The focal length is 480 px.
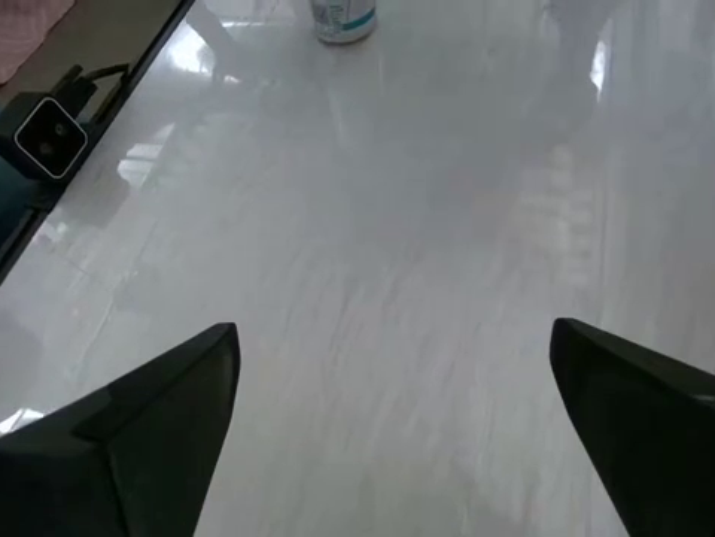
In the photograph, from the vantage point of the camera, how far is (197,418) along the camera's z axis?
0.081 m

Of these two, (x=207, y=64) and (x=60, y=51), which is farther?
(x=60, y=51)

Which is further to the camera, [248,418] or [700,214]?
[700,214]

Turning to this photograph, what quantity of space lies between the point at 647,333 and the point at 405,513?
0.155m

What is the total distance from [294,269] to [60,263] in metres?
0.166

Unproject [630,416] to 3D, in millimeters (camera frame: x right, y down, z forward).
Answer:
(46, 25, 82)

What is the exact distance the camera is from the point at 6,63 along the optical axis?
169.1 centimetres

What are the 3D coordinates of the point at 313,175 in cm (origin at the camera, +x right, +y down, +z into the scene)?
(-3.0, -6.4, 33.2)

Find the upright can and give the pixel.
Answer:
[341, 18]

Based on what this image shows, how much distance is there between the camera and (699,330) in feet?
0.824

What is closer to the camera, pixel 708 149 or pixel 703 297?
pixel 703 297

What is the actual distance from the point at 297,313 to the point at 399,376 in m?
0.071

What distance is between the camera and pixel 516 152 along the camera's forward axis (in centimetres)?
31.9

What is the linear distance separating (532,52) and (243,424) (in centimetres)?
32.8

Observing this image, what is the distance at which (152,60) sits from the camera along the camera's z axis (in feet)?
1.361

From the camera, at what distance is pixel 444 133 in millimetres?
335

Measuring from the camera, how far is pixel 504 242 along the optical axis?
0.290m

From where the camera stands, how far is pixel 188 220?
0.328 metres
